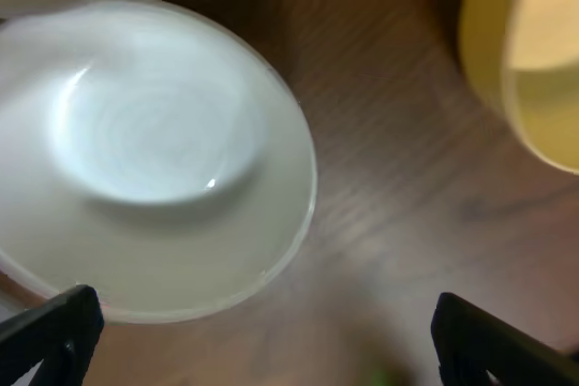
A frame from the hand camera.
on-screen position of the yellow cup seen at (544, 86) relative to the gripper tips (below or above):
above
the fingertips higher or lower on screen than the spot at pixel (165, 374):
higher
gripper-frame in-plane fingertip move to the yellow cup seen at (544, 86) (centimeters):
right: 13.1 and up: 4.9
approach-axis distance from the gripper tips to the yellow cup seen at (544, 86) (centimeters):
9.5
